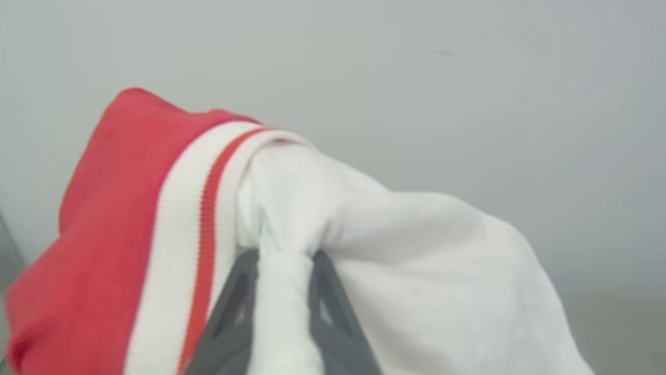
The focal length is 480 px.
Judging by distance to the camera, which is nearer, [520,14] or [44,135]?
[520,14]

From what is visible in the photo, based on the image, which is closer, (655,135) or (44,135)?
(655,135)

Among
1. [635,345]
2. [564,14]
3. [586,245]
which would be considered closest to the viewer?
[635,345]

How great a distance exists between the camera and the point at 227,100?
534 mm

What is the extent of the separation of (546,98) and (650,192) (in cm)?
15.3

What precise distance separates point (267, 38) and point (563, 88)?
11.52 inches

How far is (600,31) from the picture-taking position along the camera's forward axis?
444 millimetres

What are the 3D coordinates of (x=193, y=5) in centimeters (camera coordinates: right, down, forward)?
(-14.4, -18.6, 49.2)

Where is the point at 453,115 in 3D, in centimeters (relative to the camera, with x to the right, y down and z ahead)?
(12.1, -7.3, 50.1)

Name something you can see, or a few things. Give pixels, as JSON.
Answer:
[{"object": "white sleeve", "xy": [457, 341]}]

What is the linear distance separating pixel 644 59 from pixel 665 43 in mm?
20

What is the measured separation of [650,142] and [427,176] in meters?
0.214

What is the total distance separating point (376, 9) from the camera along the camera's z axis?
0.467 metres

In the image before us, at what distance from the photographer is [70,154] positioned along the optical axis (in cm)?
60.7

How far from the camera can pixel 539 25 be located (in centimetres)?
45.0

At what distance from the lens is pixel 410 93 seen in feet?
1.633

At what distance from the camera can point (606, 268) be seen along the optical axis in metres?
0.552

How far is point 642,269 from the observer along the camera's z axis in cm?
54.5
